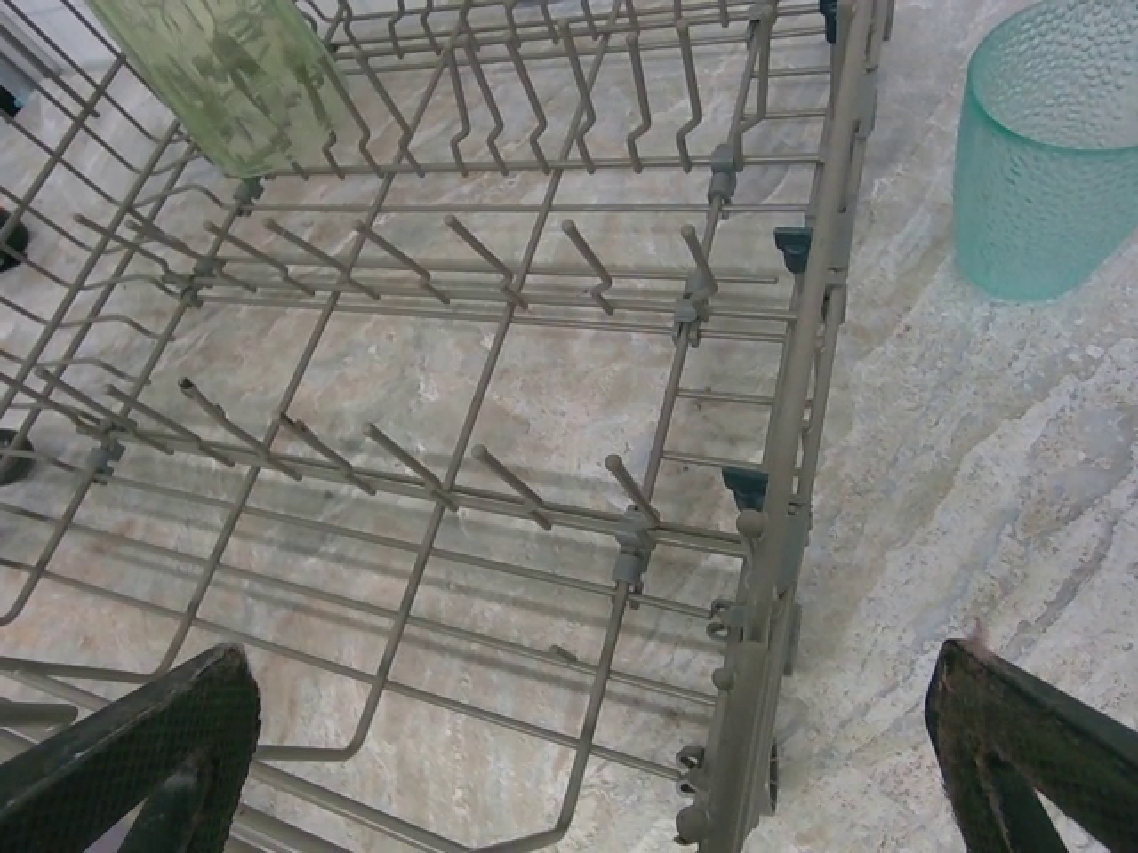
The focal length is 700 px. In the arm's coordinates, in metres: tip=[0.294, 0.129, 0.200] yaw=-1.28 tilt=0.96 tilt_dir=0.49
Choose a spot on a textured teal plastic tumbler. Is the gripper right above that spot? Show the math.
Textured teal plastic tumbler: at (1060, 150)
Where the gripper would land: (735, 748)
Offset right in the image ≈ 0.128 m
Offset up in the image ≈ 0.163 m
Image right, in the arm's axes = (cos(yaw), sin(yaw)) = (cos(-1.28), sin(-1.28)) = (0.287, -0.958)
Image up, in the arm's axes = (-sin(yaw), cos(yaw)) = (0.958, 0.287)
Move = offset right * image right + offset up * image up = 0.128 * (0.287, -0.958) + 0.163 * (0.958, 0.287) = (0.193, -0.076) m
Target = tip + move = (0.294, 0.129) + (0.193, -0.076) = (0.487, 0.053) m
Length of the move = sqrt(0.193^2 + (-0.076)^2) = 0.207 m
Lined up (within 0.02 m)? 0.207 >= 0.02, so no
